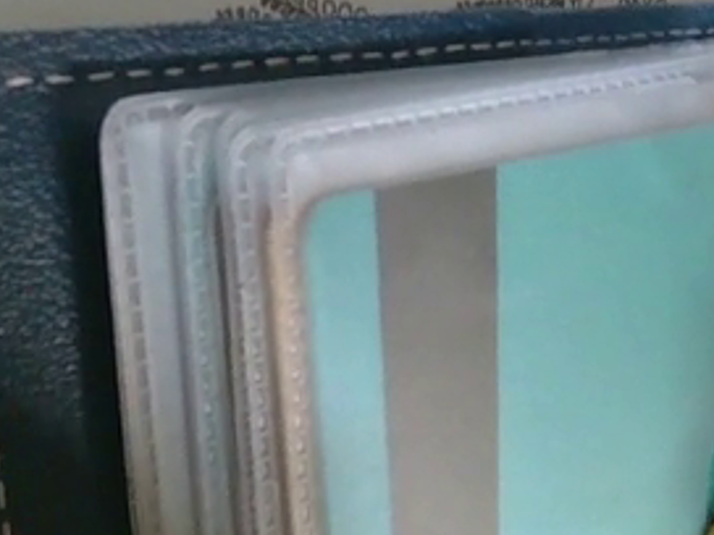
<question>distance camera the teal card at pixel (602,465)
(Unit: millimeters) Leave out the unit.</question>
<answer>102</answer>
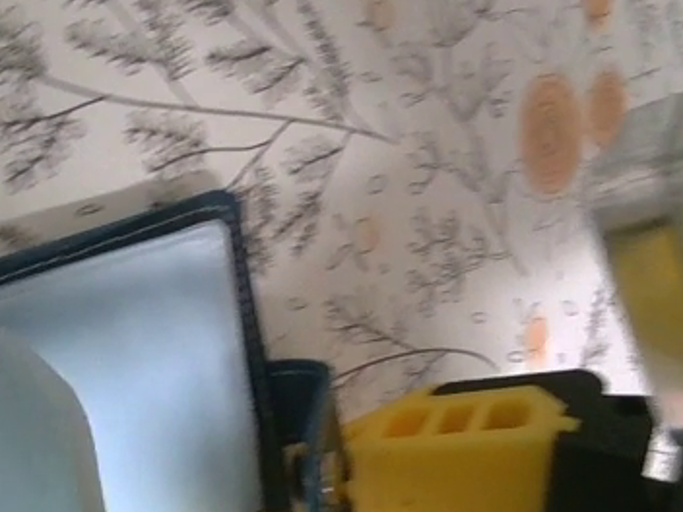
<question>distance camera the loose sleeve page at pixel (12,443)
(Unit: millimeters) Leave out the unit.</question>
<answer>98</answer>
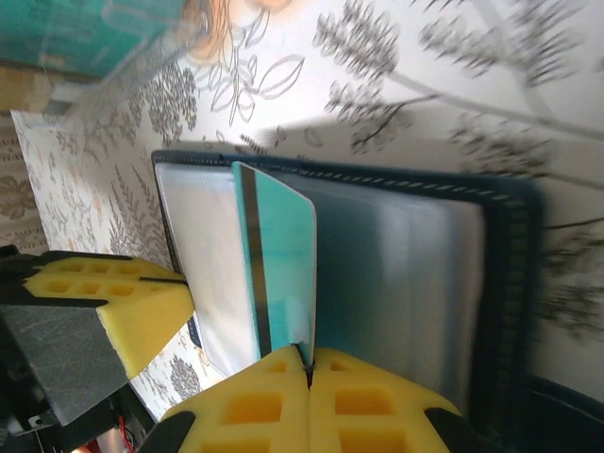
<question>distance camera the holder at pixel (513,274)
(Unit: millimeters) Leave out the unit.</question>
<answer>69</answer>
